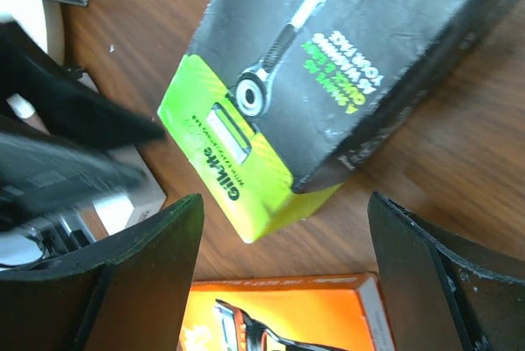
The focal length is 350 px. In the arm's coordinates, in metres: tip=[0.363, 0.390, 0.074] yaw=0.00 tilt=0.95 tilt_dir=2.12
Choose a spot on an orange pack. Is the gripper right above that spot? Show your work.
Orange pack: at (295, 320)
Going straight down, the gripper lands at: (293, 198)
Error right in the picture ≈ -0.022 m
Error up in the picture ≈ -0.083 m
Picture right, in the arm's axes = (cos(yaw), sin(yaw)) = (cos(0.00), sin(0.00)) = (1.000, 0.000)
Picture up, in the arm's axes = (-sin(yaw), cos(yaw)) = (0.000, 1.000)
Move = error right × picture right + error up × picture up = -0.022 × (1.000, 0.000) + (-0.083) × (0.000, 1.000) = (-0.022, -0.083) m
New position = tip + move = (0.363, 0.390) + (-0.022, -0.083) = (0.341, 0.307) m
Distance to move = √((-0.022)² + (-0.083)²) = 0.086 m
Lined up (within 0.02 m)? 0.086 ≥ 0.02, so no
